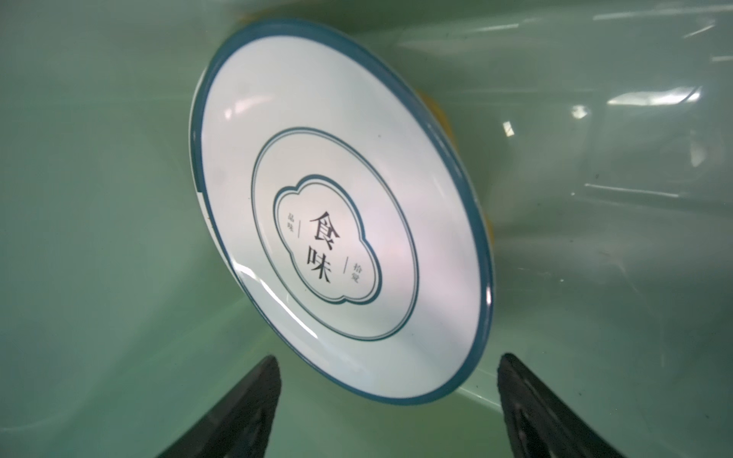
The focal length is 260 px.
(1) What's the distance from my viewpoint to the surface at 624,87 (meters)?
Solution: I'd estimate 0.086 m.
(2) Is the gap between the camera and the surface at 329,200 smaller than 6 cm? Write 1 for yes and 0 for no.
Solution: 0
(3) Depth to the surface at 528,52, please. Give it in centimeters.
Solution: It's roughly 9.5 cm from the lens.
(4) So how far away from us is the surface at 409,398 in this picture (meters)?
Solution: 0.132 m or so.
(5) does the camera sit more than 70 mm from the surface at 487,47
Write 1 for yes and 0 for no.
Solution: 1
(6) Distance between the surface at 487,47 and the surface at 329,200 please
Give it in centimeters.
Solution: The distance is about 8.7 cm.
